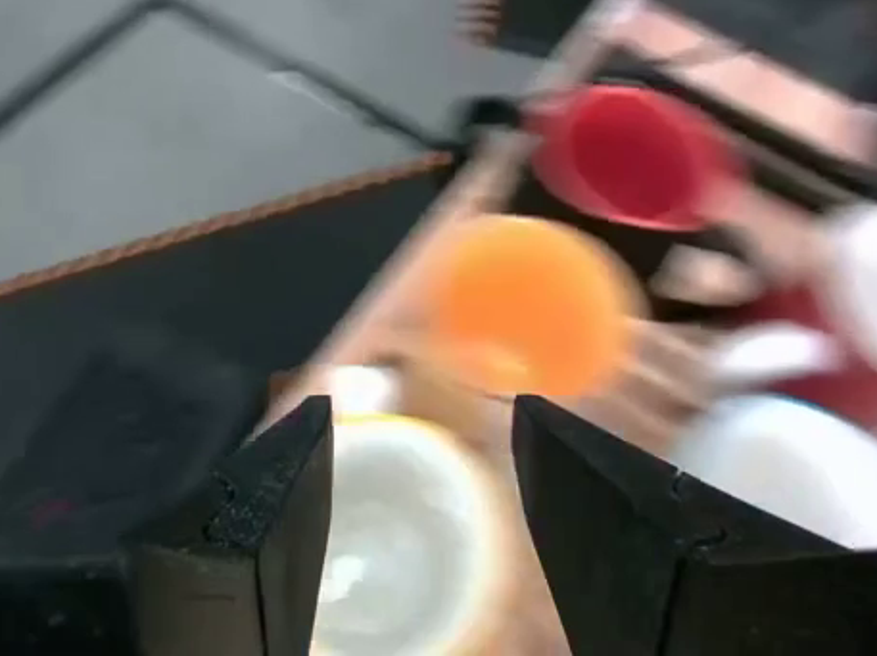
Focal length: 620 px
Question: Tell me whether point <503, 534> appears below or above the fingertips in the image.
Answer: below

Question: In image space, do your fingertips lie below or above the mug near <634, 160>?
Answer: below

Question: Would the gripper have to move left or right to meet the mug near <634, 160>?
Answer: right

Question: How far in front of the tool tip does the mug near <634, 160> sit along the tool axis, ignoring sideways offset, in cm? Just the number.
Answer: 21.8

